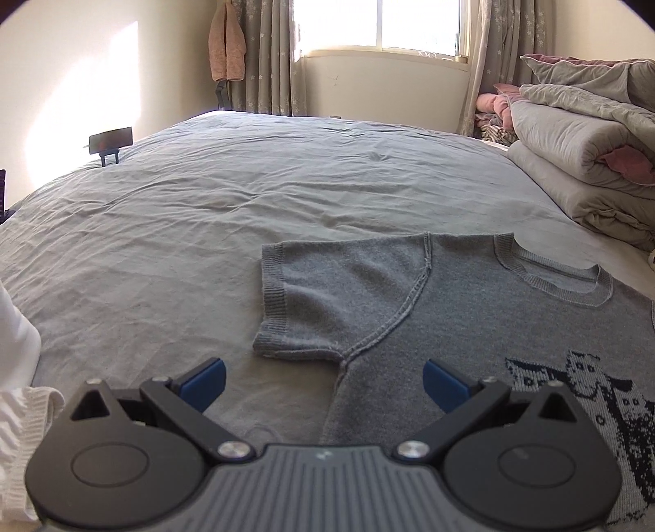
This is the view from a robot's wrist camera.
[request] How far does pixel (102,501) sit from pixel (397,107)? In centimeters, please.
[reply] The distance is about 251.5 centimeters.
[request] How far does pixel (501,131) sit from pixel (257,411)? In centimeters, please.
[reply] The distance is about 186.7 centimeters.
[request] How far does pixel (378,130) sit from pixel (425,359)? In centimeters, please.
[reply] The distance is about 105.9 centimeters.
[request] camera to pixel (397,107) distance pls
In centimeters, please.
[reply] It's roughly 201.2 centimeters from the lens.
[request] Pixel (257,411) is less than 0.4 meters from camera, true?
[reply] Yes.
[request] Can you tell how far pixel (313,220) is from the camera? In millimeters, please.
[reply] 397 millimeters from the camera.
